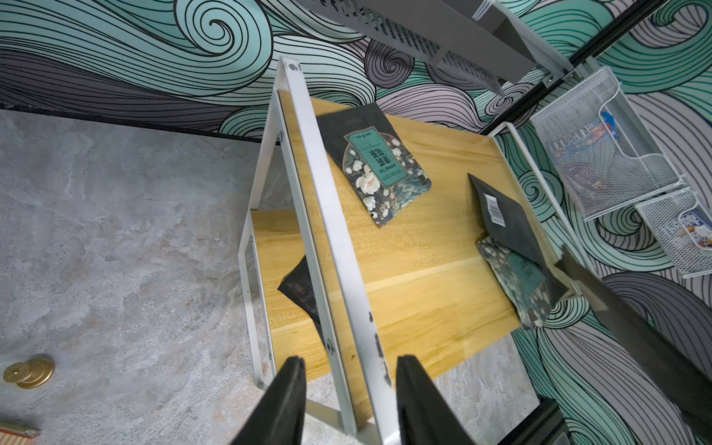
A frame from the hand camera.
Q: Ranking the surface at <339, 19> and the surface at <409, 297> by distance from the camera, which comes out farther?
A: the surface at <339, 19>
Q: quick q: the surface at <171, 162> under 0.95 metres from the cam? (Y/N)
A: Y
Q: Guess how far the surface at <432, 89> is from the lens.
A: 0.609 metres
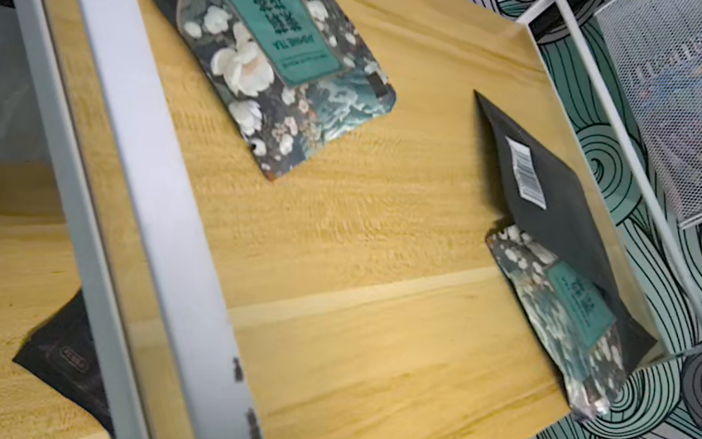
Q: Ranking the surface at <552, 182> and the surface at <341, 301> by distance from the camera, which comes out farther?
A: the surface at <552, 182>
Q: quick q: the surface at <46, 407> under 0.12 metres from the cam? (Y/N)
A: N
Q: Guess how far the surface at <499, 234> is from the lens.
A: 0.228 metres
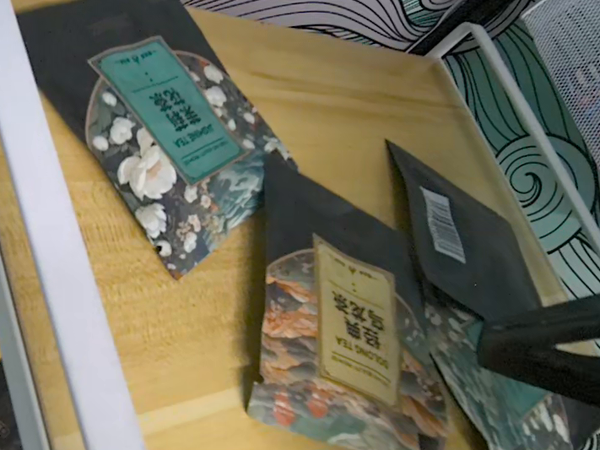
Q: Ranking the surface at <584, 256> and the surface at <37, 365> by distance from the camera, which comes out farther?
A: the surface at <584, 256>
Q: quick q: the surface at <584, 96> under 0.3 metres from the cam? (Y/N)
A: N
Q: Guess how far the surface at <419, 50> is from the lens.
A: 0.906 metres
